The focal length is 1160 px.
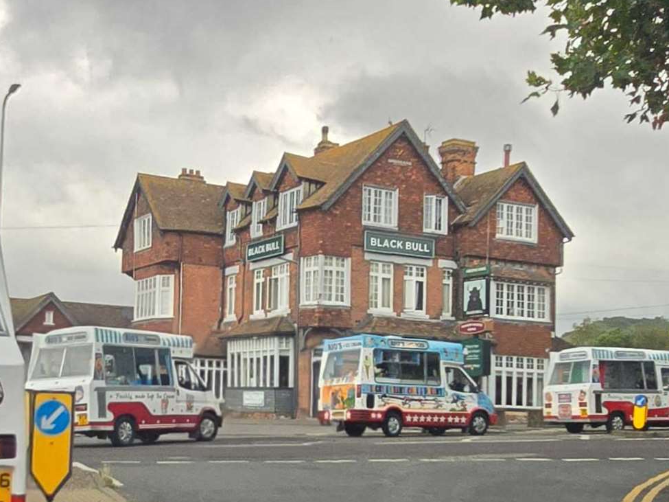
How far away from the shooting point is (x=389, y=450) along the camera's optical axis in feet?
67.2

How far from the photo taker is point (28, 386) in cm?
2388

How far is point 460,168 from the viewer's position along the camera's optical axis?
50979 millimetres

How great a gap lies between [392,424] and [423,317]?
57.2 ft

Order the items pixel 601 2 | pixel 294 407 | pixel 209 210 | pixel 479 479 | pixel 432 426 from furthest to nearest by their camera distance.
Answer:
pixel 209 210 > pixel 294 407 > pixel 432 426 > pixel 479 479 > pixel 601 2

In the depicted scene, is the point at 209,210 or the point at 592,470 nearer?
the point at 592,470

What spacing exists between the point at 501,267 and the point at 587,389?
48.3ft

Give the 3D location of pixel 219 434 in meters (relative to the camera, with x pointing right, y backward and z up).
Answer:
(-2.89, -29.27, -4.61)

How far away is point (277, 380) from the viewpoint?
44.1 metres

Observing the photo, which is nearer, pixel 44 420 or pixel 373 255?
pixel 44 420

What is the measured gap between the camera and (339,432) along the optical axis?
3030 cm

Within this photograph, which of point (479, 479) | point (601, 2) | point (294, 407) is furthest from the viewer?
point (294, 407)

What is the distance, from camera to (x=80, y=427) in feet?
72.7

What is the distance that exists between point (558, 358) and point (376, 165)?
13468 mm

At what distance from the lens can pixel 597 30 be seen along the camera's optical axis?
1083 centimetres

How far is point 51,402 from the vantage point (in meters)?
10.4

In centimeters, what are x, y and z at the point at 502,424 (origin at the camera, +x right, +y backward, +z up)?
(528, -3710, -544)

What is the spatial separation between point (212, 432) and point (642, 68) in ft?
54.0

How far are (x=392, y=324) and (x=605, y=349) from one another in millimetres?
12174

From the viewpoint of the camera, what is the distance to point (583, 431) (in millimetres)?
34371

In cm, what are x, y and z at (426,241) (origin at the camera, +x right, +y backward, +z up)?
(361, -4602, 38)

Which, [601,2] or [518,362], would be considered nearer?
[601,2]

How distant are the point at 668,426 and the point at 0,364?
3187 cm
